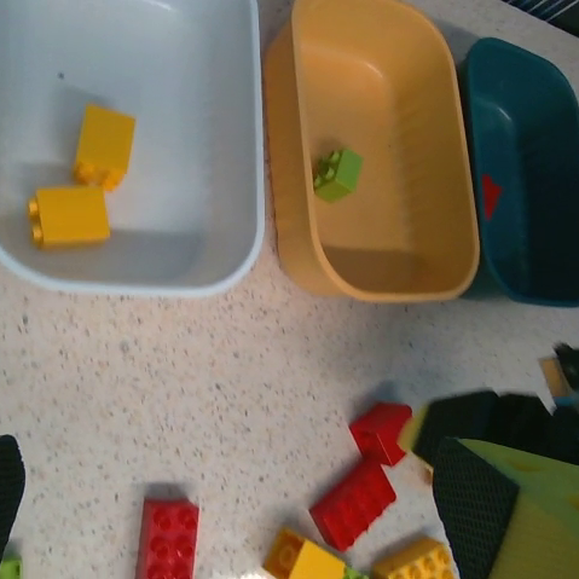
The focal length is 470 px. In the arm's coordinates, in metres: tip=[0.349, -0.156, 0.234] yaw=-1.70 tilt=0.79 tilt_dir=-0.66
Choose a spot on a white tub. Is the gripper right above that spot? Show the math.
White tub: pixel (173, 121)
Where the gripper would land: (66, 404)
Error right in the image ≈ 0.061 m
Error up in the image ≈ 0.201 m
Image right, in the arm's axes = (cos(yaw), sin(yaw)) = (cos(-1.70), sin(-1.70)) = (-0.129, -0.992)
Image up, in the arm's axes = (-sin(yaw), cos(yaw)) = (0.992, -0.129)
Move = error right × image right + error up × image up = 0.061 × (-0.129, -0.992) + 0.201 × (0.992, -0.129) = (0.192, -0.086) m
Goal = tip + move = (0.349, -0.156) + (0.192, -0.086) = (0.541, -0.242) m
Distance to move = √(0.192² + (-0.086)²) = 0.210 m
Lined up (within 0.02 m)? 0.210 ≥ 0.02, so no
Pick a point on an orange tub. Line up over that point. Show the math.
Orange tub: pixel (403, 145)
Where the gripper would land: (66, 404)
Error right in the image ≈ 0.277 m
Error up in the image ≈ 0.228 m
Image right, in the arm's axes = (cos(yaw), sin(yaw)) = (cos(-1.70), sin(-1.70)) = (-0.129, -0.992)
Image up, in the arm's axes = (-sin(yaw), cos(yaw)) = (0.992, -0.129)
Move = error right × image right + error up × image up = 0.277 × (-0.129, -0.992) + 0.228 × (0.992, -0.129) = (0.190, -0.304) m
Goal = tip + move = (0.349, -0.156) + (0.190, -0.304) = (0.539, -0.460) m
Distance to move = √(0.190² + (-0.304)²) = 0.358 m
Already lined up (within 0.02 m)? 0.358 ≥ 0.02, so no
